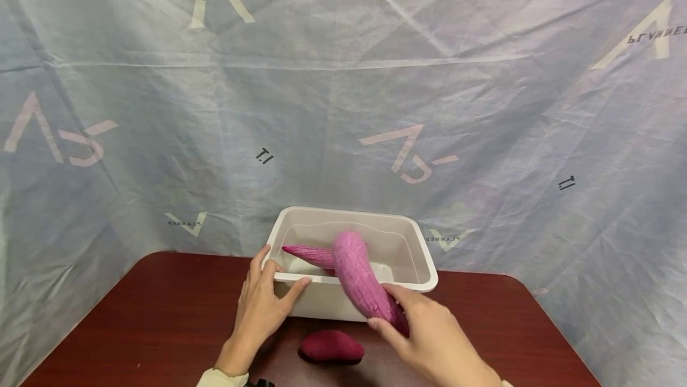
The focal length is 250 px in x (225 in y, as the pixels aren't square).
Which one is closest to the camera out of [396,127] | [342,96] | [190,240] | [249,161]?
[342,96]

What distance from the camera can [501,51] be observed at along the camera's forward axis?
363 millimetres

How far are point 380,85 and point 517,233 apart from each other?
0.513m

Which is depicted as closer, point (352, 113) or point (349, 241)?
point (349, 241)

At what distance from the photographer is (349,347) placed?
18.41 inches

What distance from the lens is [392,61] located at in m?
0.377

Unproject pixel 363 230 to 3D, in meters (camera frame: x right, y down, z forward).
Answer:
(0.053, 0.106, 0.648)

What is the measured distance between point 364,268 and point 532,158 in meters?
0.420

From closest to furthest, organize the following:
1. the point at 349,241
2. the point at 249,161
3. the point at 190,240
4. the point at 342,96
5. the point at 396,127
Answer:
the point at 349,241
the point at 342,96
the point at 396,127
the point at 249,161
the point at 190,240

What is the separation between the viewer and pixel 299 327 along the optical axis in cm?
51.9

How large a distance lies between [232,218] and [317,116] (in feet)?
1.115

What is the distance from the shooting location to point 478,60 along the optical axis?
373mm

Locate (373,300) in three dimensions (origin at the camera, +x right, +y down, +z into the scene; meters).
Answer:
(0.040, 0.155, 0.330)

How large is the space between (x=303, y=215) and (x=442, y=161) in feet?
1.103

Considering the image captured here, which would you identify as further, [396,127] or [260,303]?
[396,127]

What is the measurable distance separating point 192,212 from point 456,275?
0.705 metres

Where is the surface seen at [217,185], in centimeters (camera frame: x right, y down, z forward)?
(-25.8, -1.7, 52.5)

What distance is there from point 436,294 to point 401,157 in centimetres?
40.7

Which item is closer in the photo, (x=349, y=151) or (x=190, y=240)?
(x=349, y=151)

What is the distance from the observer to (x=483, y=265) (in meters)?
0.691

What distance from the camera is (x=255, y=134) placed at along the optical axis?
1.617 ft

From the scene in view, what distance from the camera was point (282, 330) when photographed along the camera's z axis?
1.658 ft

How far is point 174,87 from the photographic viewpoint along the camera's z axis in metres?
0.404
